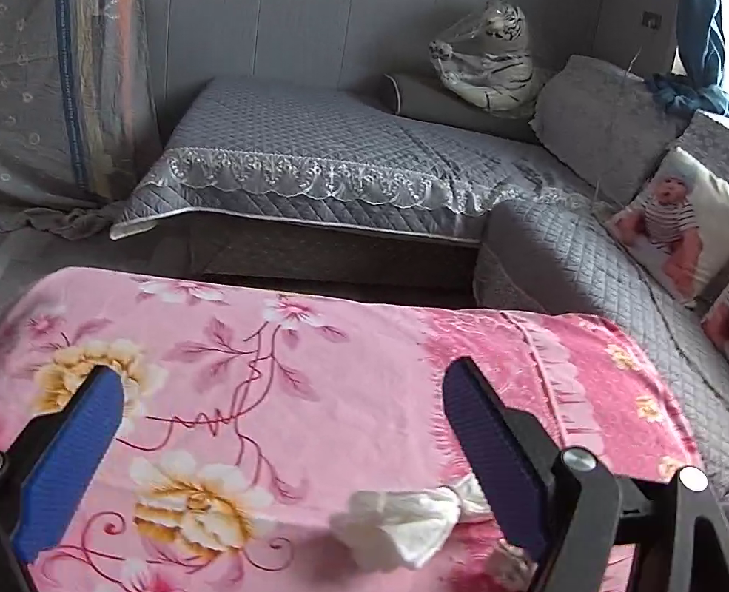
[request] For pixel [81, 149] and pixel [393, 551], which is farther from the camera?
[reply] pixel [81, 149]
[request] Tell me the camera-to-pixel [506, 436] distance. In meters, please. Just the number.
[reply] 0.090
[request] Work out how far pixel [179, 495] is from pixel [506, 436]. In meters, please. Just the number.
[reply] 0.269
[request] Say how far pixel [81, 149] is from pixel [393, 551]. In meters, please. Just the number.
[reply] 1.644
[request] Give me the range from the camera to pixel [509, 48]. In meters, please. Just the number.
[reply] 1.716
